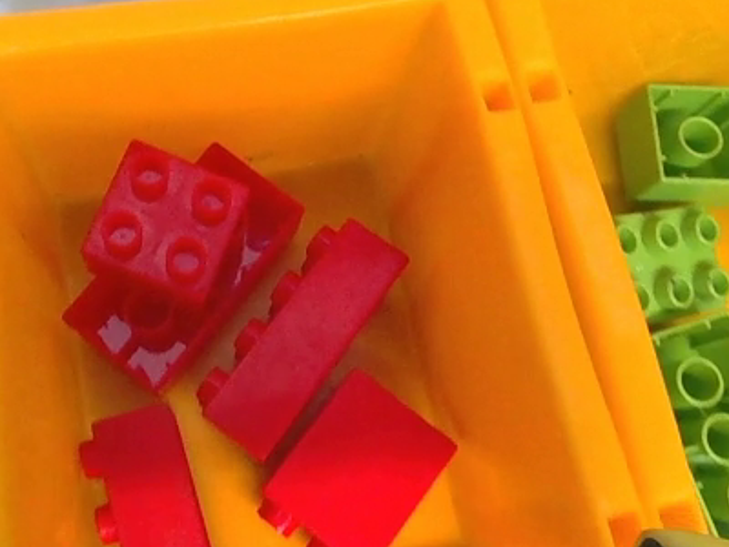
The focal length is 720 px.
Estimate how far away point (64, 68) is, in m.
0.151
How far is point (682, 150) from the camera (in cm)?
20.9
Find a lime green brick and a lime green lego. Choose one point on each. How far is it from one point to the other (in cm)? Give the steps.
Lime green brick: pixel (667, 247), depth ≈ 20.0 cm
Lime green lego: pixel (687, 139), depth ≈ 21.7 cm
Gap across the image ≈ 3.7 cm
Depth gap = 21.7 - 20.0 = 1.7 cm
Total distance = √(gap across the image² + depth gap²) = √(3.7² + 1.7²) = 4.1 cm
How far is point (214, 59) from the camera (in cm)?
15.8
